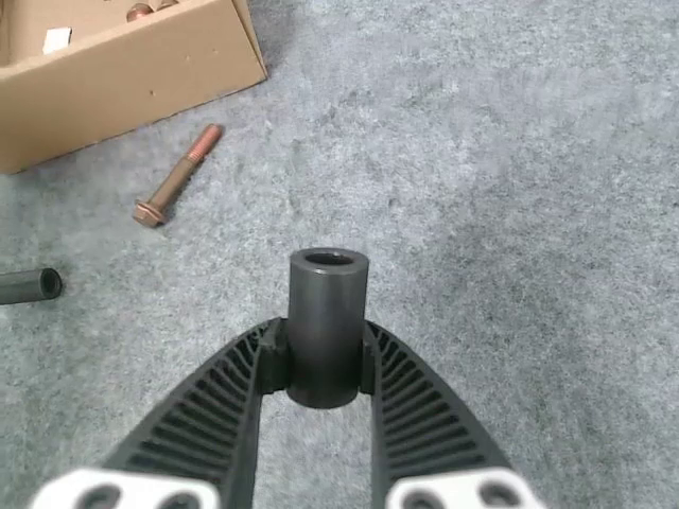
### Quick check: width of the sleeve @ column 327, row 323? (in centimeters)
Around 2.0 centimeters

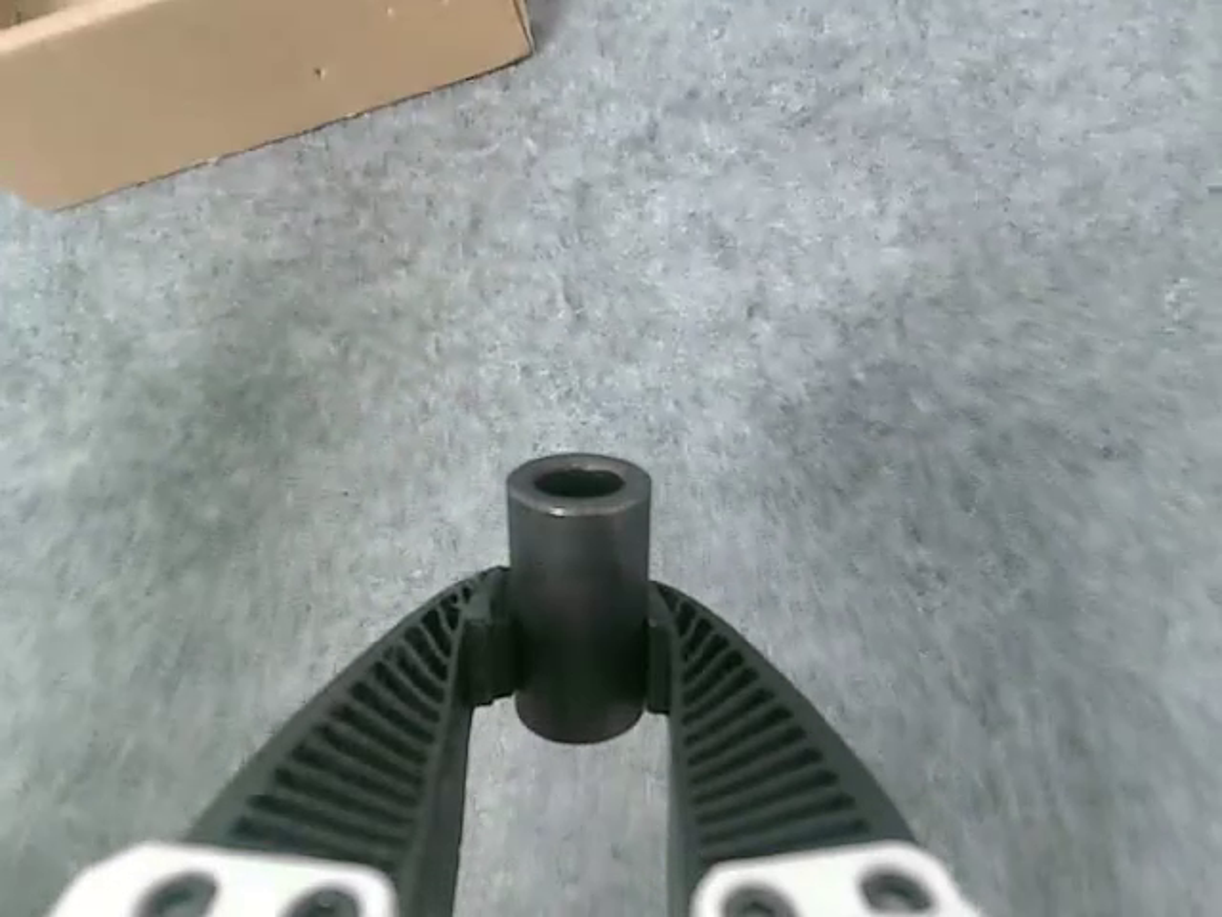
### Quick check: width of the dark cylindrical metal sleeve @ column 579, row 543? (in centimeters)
Around 2.0 centimeters

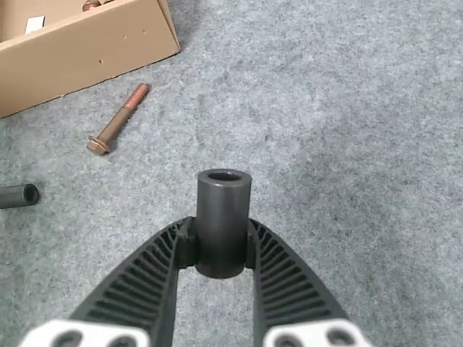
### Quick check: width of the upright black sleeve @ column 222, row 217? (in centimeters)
Around 2.0 centimeters

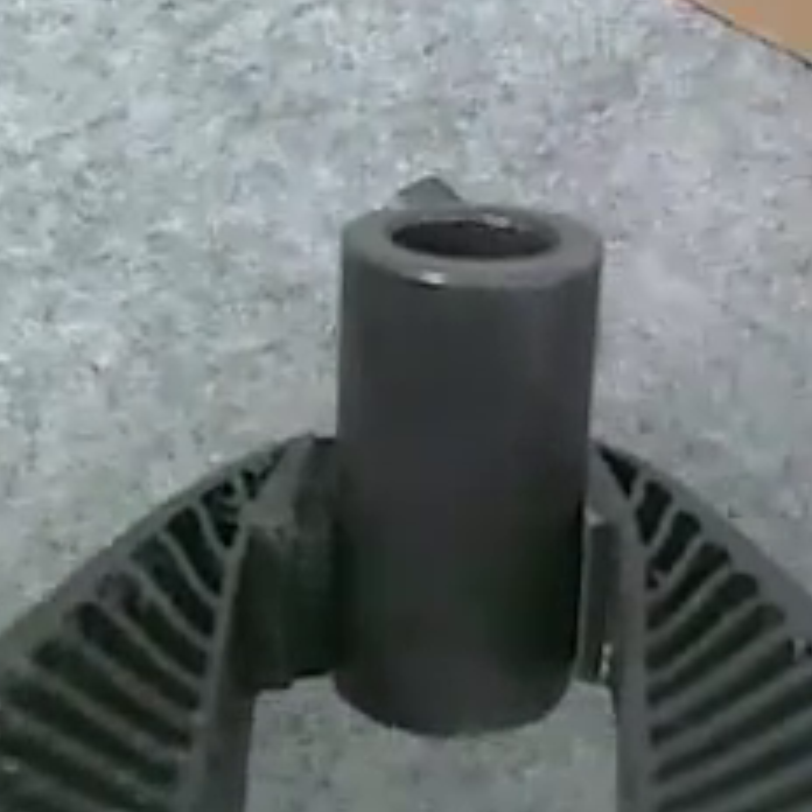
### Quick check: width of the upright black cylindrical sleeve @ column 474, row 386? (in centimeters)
Around 1.9 centimeters

